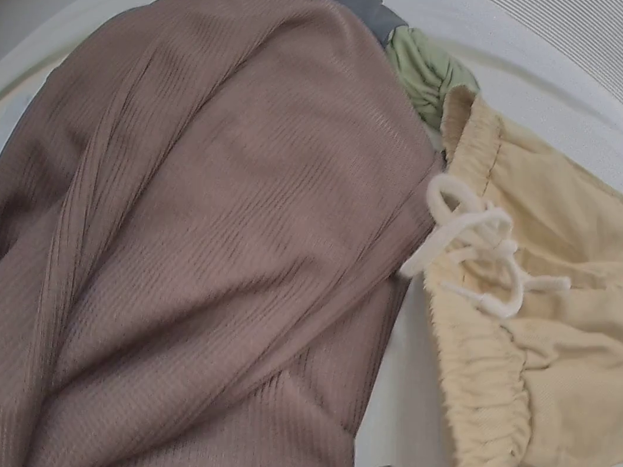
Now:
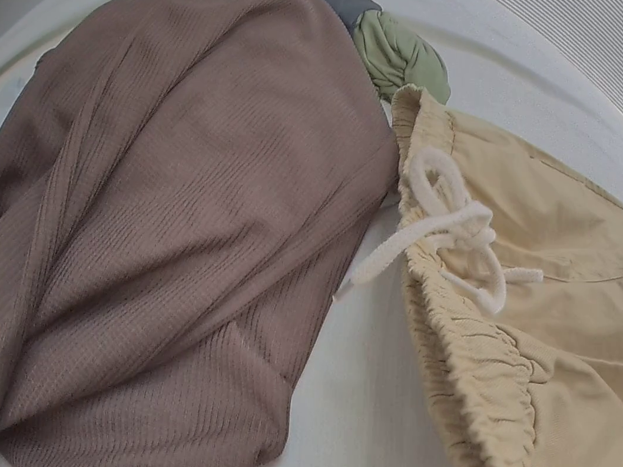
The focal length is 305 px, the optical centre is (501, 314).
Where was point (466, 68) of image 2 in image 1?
[494, 84]
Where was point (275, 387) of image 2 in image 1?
[337, 441]
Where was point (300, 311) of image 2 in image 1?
[358, 354]
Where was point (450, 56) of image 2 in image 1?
[479, 72]
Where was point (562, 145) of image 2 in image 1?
[592, 160]
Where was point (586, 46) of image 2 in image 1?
[599, 58]
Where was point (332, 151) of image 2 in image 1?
[380, 176]
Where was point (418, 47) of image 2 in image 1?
[452, 64]
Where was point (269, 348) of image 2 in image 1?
[326, 397]
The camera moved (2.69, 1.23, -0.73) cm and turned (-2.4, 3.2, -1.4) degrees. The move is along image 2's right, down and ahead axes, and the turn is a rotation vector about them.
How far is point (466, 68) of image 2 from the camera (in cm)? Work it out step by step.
In image 1: (494, 84)
Lens distortion: too large to triangulate
Depth by eye ~ 34.3 cm
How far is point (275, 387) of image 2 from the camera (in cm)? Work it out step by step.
In image 1: (337, 441)
Lens distortion: too large to triangulate
Depth by eye ~ 11.1 cm
